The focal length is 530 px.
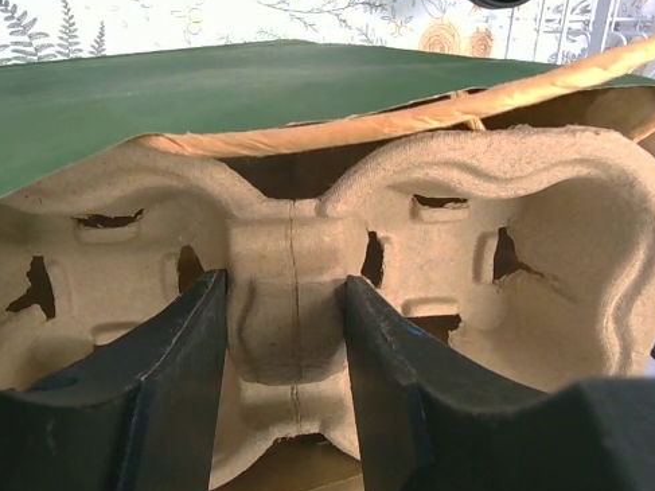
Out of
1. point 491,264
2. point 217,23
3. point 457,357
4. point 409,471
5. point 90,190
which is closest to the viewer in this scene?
point 409,471

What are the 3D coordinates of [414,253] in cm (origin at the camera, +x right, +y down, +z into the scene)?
(2.9, 0.3, 17.9)

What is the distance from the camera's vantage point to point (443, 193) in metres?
0.144

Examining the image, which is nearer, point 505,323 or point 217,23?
point 505,323

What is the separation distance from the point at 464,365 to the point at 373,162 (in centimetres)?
5.7

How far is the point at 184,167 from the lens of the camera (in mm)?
120

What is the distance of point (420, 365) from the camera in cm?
8.6

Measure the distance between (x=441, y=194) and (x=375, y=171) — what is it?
0.027 meters

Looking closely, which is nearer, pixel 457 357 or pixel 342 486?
pixel 457 357

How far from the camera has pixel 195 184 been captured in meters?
0.123

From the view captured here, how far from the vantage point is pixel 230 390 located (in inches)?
5.91

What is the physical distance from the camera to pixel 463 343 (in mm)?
198

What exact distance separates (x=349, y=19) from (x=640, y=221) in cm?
29.0

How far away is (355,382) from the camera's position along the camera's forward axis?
11.8 cm

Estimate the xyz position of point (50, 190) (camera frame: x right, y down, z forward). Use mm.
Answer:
(-65, -13, 118)

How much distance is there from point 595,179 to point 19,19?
310mm

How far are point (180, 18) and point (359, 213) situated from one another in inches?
9.77

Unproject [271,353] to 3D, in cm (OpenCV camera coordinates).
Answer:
(-1.5, 2.8, 14.1)

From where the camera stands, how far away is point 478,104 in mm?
124

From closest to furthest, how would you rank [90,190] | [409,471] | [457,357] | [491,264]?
[409,471] < [457,357] < [90,190] < [491,264]

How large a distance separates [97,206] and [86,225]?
2.6 cm

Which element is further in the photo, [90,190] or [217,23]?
[217,23]

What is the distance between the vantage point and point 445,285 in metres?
0.187
